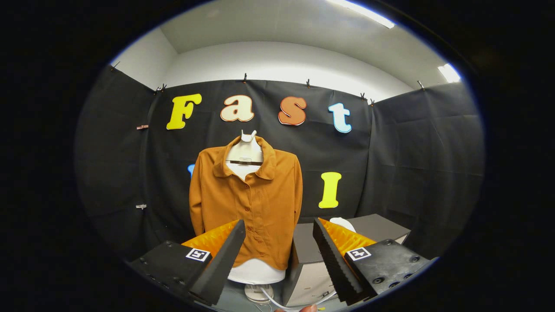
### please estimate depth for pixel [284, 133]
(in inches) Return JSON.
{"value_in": 37.2}

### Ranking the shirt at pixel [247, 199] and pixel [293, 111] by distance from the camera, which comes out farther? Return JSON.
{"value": "pixel [293, 111]"}

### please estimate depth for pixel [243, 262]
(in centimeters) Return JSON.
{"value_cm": 43.8}

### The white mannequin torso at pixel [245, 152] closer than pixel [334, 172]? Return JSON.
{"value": true}

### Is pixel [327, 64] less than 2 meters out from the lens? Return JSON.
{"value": true}

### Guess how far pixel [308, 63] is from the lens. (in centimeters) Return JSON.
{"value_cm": 99.9}

